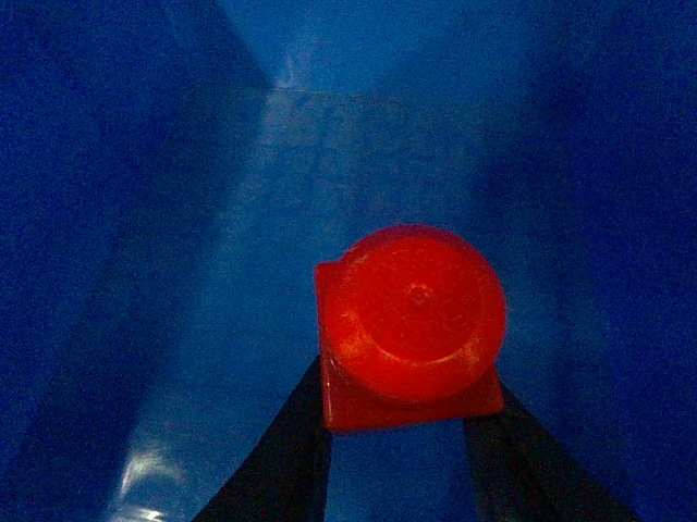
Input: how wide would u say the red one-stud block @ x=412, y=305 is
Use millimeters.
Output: Approximately 31 millimeters.
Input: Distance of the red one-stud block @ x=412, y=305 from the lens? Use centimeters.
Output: Approximately 7.1 centimeters.
